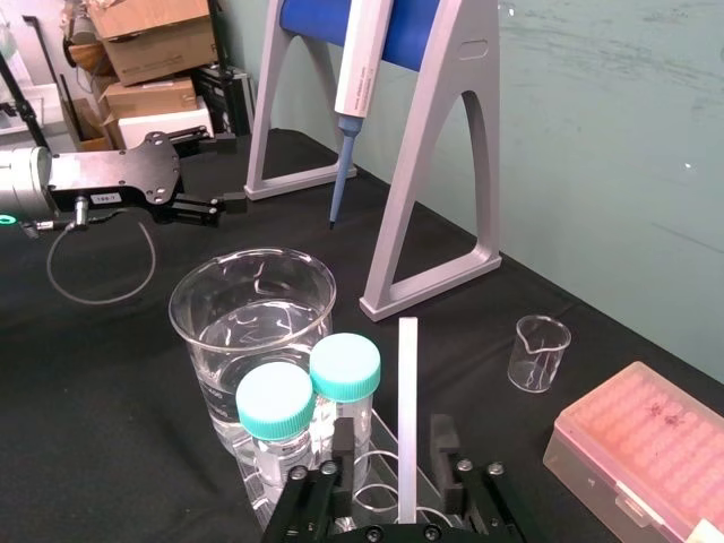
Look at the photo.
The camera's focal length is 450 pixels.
closer: the surface at <132, 17> or the surface at <699, 378> - The surface at <699, 378>
nearer of the surface at <491, 451> and the surface at <474, 161> - The surface at <491, 451>
the surface at <576, 499> camera depth - 28 cm
